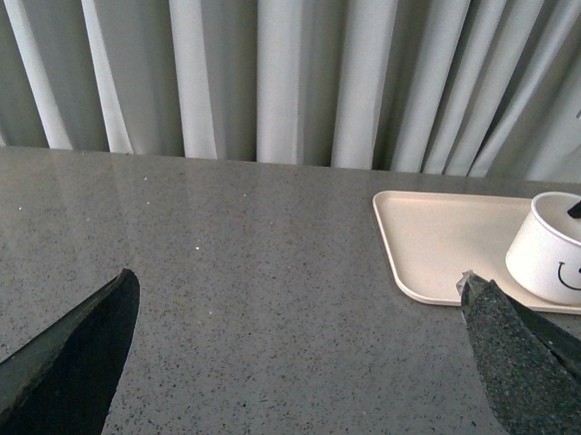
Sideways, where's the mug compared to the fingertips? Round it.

Approximately 11 inches right.

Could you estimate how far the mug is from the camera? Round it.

About 16 inches from the camera.

